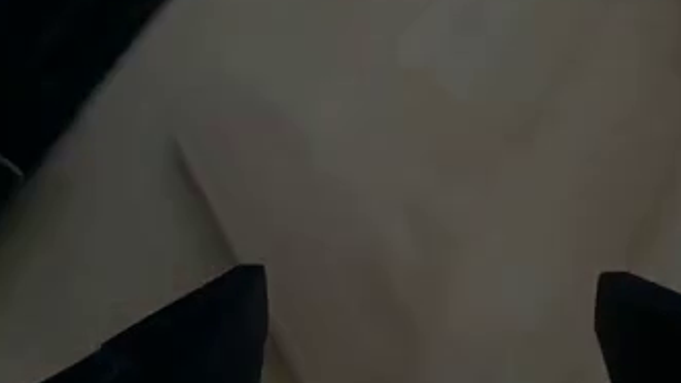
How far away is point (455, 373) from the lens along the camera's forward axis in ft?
0.571

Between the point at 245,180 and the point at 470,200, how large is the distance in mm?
61

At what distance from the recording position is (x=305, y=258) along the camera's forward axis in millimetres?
172

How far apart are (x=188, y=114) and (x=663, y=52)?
0.143 meters

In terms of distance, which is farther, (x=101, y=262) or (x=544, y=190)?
(x=544, y=190)

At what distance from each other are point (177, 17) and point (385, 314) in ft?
0.311

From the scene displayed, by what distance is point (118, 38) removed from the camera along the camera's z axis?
0.566 feet

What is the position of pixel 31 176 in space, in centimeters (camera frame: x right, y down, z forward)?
(-7.4, -0.4, 16.5)

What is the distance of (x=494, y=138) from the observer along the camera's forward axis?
0.186 metres

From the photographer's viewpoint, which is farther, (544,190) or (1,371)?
(544,190)

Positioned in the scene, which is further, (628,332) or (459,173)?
(459,173)

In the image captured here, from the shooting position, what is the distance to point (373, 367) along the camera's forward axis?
0.171 m

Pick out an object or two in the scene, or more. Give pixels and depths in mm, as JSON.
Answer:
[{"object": "wooden block", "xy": [299, 250], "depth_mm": 172}]

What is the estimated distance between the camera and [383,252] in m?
0.176

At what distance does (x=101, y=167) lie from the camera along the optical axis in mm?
168

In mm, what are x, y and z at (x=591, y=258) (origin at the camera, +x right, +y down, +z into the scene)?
(71, 19, 185)

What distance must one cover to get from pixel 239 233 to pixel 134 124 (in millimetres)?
38

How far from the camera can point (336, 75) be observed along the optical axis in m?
0.182
